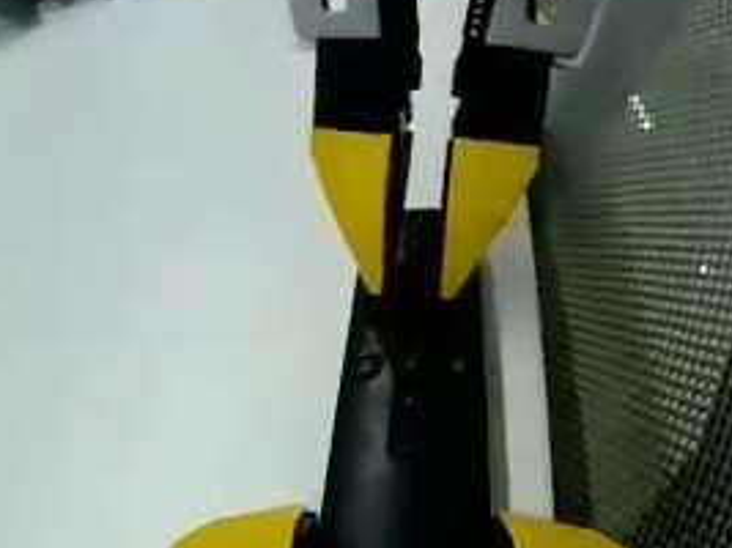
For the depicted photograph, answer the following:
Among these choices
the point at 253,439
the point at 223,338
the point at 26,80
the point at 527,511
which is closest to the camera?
the point at 527,511

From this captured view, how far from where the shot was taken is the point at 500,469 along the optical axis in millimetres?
140

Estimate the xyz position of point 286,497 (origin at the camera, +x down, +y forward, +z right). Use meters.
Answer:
(0.056, 0.138, -0.021)

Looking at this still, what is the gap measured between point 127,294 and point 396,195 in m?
0.11

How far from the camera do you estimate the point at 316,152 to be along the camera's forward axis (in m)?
0.14

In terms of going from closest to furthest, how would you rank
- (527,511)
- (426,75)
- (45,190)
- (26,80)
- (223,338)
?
(527,511)
(223,338)
(45,190)
(426,75)
(26,80)

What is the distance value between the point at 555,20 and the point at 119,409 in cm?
15.7

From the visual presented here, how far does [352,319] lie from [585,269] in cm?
9.5

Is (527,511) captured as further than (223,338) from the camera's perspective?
No

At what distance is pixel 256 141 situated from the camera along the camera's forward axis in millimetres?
266

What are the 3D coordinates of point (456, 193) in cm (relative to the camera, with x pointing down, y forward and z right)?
(-1.9, 13.8, 2.2)

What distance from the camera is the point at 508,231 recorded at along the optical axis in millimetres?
209

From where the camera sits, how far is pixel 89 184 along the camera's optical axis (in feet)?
0.81

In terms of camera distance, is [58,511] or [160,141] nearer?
[58,511]

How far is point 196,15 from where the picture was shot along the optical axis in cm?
42.6

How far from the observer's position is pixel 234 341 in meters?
0.18

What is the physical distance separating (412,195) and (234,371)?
0.10 meters

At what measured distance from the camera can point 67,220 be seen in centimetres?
22.7

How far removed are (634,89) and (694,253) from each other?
0.257 ft

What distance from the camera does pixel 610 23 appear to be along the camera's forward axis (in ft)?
0.73

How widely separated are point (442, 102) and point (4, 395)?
0.24m

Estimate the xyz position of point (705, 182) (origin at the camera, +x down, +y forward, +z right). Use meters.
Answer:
(-0.028, 0.161, 0.108)

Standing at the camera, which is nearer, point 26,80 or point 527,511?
point 527,511
